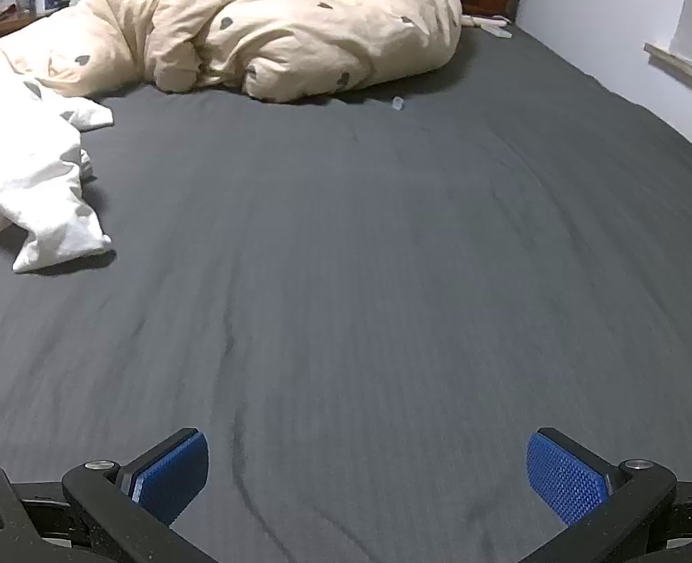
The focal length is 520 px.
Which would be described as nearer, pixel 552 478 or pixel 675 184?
pixel 552 478

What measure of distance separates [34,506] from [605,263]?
495 mm

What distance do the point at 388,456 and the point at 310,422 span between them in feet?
0.16

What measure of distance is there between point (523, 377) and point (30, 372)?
1.082 feet

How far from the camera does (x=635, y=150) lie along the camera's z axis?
0.74 meters

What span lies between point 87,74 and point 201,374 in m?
0.60

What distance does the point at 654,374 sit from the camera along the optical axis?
0.35 meters

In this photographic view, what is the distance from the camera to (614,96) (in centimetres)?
99.4

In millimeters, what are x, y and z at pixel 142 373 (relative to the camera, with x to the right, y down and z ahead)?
(-129, 57, 316)

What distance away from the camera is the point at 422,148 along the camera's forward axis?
642 mm

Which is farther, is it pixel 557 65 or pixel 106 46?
pixel 557 65

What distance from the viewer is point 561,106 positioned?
34.56 inches

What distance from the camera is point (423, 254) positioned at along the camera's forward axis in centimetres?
44.8

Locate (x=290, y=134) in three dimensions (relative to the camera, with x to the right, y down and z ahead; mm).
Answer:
(-71, -184, 649)

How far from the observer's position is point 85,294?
37.1 cm

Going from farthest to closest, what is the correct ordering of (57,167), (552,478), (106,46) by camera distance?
(106,46), (57,167), (552,478)

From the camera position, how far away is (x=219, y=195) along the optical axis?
0.51 meters

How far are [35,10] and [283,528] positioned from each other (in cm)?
217.3

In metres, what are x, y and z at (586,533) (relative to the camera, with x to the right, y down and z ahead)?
(0.033, 0.035, 0.062)

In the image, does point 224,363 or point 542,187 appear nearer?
point 224,363

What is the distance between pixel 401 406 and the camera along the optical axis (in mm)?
312

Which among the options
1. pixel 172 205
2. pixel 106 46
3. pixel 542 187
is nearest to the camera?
pixel 172 205

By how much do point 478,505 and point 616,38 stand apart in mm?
1235
